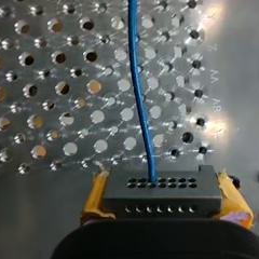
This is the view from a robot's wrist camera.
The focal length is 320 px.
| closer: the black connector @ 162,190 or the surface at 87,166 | the black connector @ 162,190 |
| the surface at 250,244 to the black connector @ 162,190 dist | 1.7 inches |
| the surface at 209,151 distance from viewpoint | 8.9 inches |
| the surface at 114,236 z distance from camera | 3.0 inches |
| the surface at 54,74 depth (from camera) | 8.6 inches |
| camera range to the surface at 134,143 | 8.7 inches |
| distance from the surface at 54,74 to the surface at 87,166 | 2.5 inches |
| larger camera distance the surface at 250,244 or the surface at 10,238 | the surface at 10,238 |
